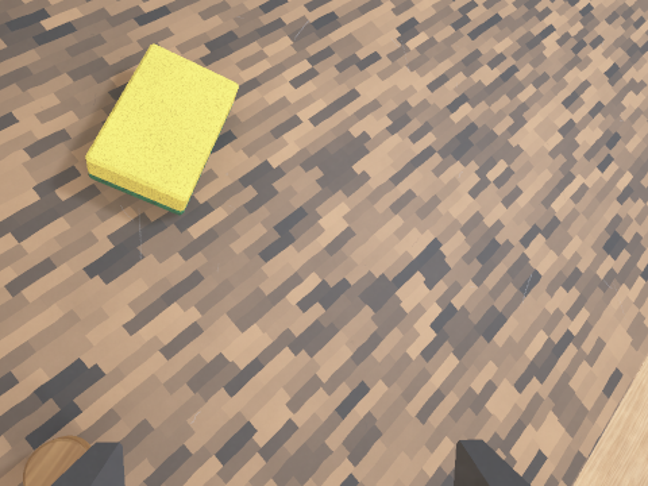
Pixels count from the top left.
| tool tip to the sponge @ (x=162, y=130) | 249 mm |
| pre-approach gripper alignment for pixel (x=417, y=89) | right by 110 mm, up by 119 mm |
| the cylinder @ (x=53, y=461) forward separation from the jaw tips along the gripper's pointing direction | 120 mm |
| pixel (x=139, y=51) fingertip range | 326 mm |
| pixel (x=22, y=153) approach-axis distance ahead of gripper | 217 mm |
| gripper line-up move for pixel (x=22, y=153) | left by 164 mm, up by 64 mm |
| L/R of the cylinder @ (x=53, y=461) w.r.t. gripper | left |
